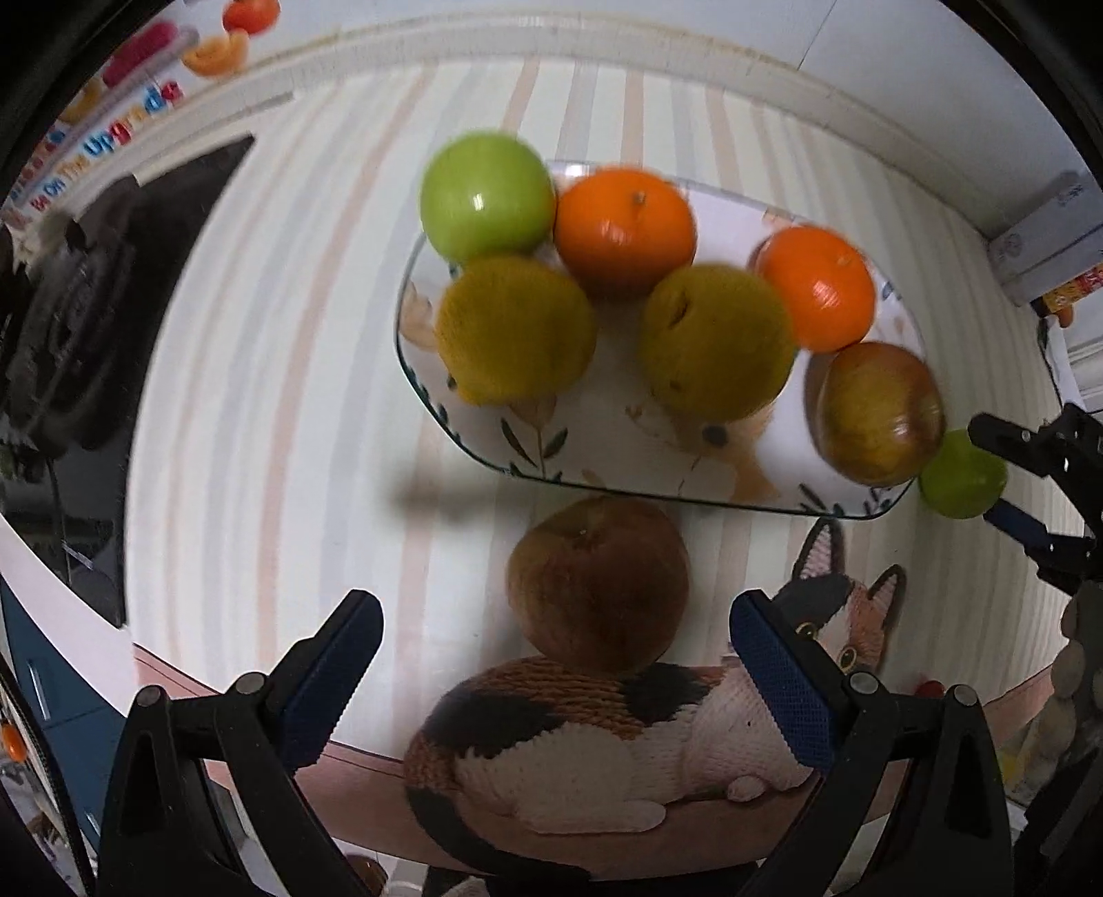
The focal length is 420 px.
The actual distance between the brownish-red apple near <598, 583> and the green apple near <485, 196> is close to five inches.
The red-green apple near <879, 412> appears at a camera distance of five inches.
